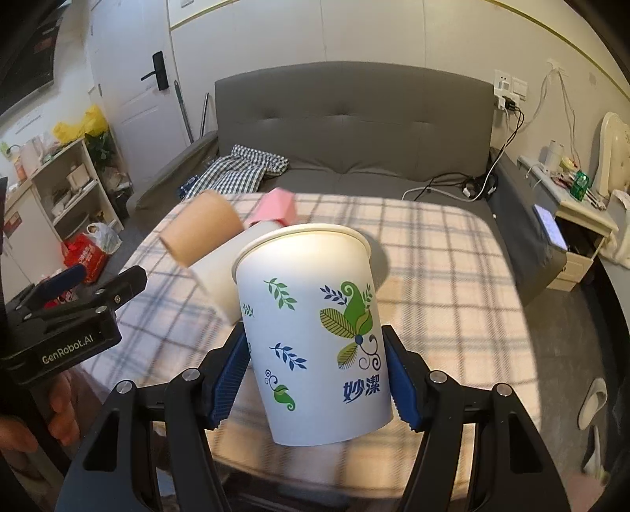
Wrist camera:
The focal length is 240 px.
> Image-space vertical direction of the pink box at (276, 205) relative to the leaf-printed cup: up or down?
up
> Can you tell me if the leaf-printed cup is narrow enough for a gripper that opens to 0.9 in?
no
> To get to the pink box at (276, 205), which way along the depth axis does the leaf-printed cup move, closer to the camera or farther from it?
farther
